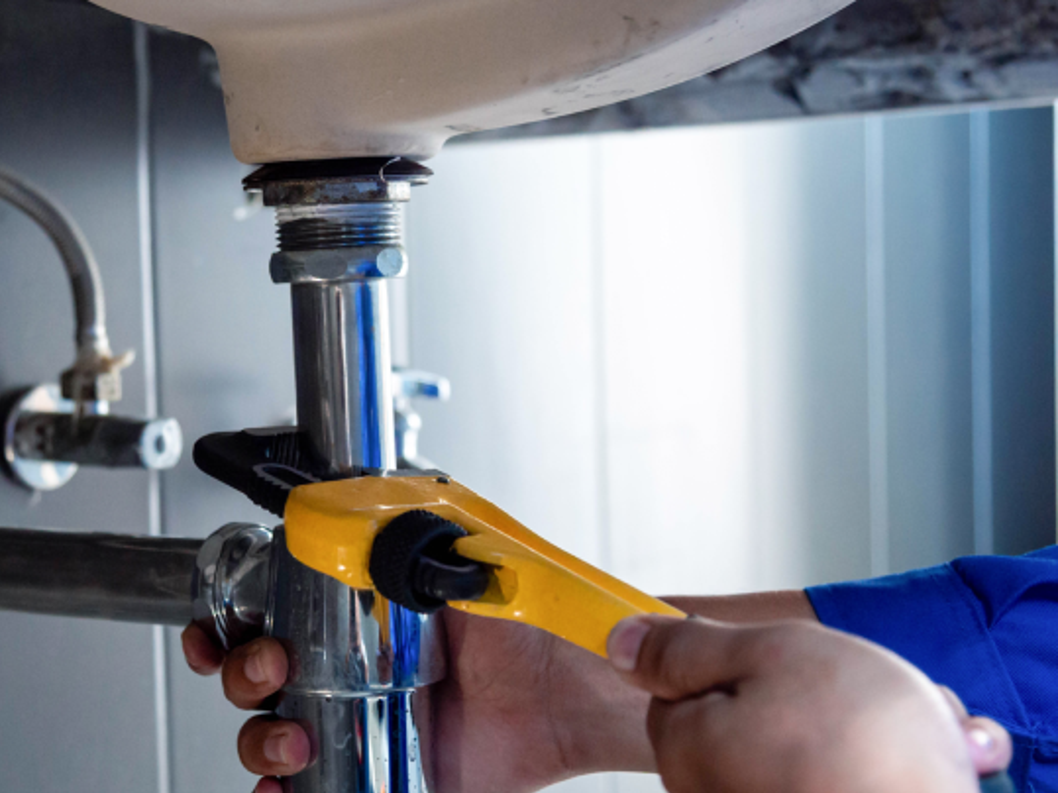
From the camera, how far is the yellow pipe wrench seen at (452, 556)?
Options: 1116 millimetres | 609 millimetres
609 millimetres

